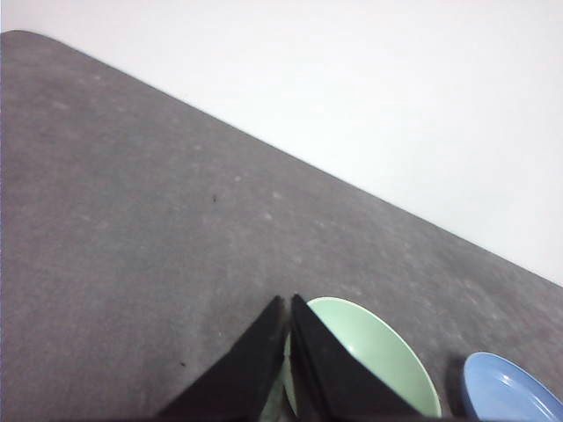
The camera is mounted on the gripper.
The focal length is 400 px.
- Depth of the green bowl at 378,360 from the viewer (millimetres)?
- ~365 millimetres
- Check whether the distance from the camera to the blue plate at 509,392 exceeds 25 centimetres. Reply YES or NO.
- YES
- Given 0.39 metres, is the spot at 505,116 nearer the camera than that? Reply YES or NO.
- NO
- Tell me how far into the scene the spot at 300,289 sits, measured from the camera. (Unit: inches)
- ~17.4 inches
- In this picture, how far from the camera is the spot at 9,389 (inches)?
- ~8.8 inches
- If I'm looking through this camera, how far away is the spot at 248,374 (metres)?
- ~0.079 metres
